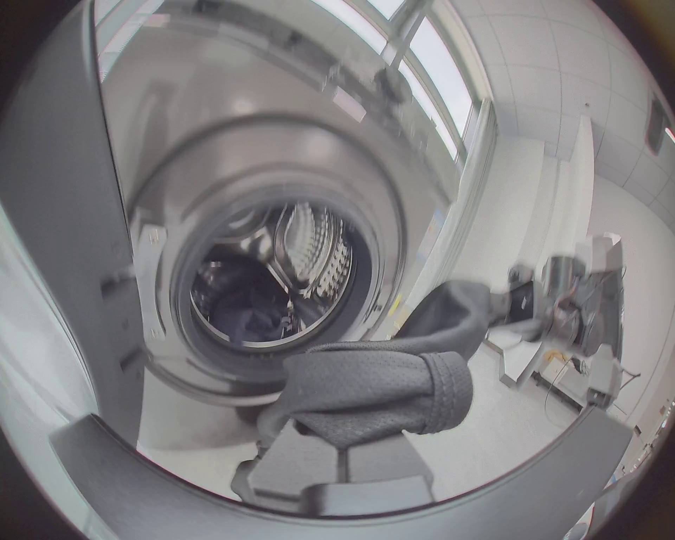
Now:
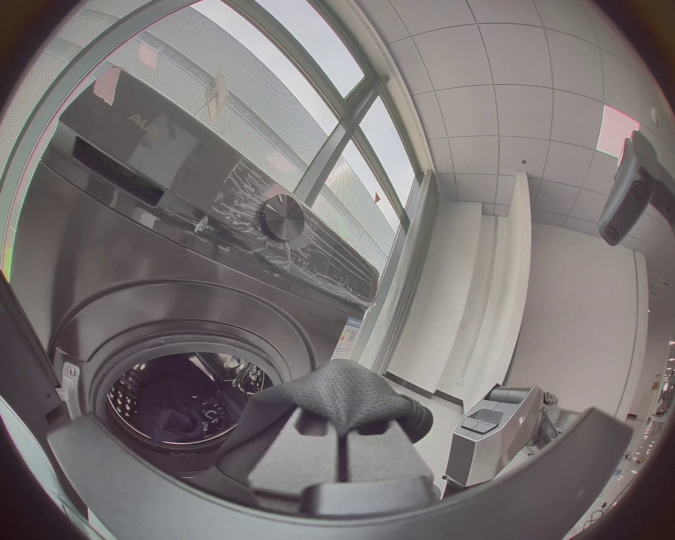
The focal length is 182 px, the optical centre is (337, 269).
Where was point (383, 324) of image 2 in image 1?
[436, 257]
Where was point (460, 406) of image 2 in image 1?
[499, 353]
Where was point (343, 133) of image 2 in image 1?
[394, 53]
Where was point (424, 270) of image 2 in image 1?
[481, 207]
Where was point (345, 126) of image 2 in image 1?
[395, 46]
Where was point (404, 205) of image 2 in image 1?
[461, 133]
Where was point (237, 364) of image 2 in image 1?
[310, 274]
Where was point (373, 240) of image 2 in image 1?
hidden
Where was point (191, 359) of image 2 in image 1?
[269, 267]
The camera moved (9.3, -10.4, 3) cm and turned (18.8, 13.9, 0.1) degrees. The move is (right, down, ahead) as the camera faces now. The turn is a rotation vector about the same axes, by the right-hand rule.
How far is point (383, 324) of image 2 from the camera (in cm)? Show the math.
Same point in image 1: (436, 257)
Lens distortion: too large to triangulate
Estimated depth ≈ 186.1 cm
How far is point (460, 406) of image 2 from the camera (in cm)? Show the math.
Same point in image 1: (499, 353)
Lens distortion: too large to triangulate
Estimated depth ≈ 171.7 cm
